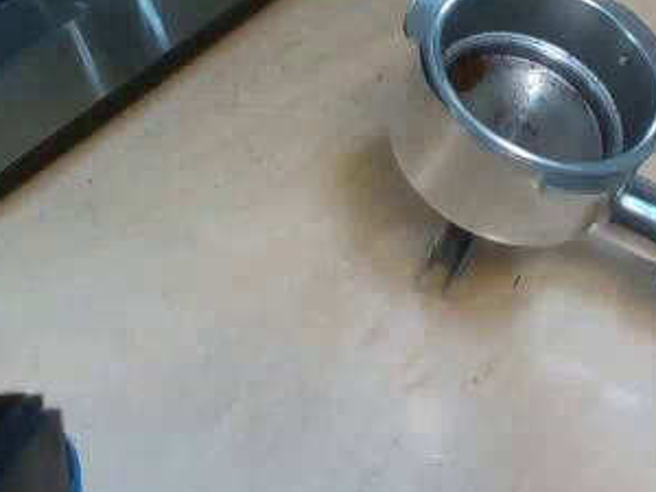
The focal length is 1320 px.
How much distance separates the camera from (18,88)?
30.3cm

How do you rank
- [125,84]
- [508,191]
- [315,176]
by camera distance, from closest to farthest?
[508,191] < [125,84] < [315,176]

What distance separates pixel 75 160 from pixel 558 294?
13.1cm

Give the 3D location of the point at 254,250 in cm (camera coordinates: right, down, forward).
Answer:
(-1.9, 0.1, 33.8)

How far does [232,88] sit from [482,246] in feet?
0.273

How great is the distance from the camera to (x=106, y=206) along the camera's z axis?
340 mm

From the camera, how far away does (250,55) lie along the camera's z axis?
0.378m

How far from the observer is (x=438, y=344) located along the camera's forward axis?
32.9 centimetres

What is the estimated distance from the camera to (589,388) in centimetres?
32.7

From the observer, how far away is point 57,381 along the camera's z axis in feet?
1.016

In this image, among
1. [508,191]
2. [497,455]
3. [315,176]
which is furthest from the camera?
[315,176]

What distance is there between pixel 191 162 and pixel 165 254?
31 mm

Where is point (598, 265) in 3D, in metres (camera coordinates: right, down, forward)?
(0.071, 0.005, 0.350)

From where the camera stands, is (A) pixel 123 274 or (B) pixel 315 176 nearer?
(A) pixel 123 274

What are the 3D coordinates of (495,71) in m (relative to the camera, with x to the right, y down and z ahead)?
(0.040, -0.042, 0.318)

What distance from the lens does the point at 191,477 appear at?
0.300 m

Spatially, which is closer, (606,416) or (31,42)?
(31,42)

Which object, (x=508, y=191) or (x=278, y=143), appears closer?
(x=508, y=191)

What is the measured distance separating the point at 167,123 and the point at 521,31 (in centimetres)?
10.1

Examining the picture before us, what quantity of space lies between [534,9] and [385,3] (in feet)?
0.297

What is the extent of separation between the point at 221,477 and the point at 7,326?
6.3 centimetres

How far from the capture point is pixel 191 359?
317 millimetres

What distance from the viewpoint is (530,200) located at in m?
0.287
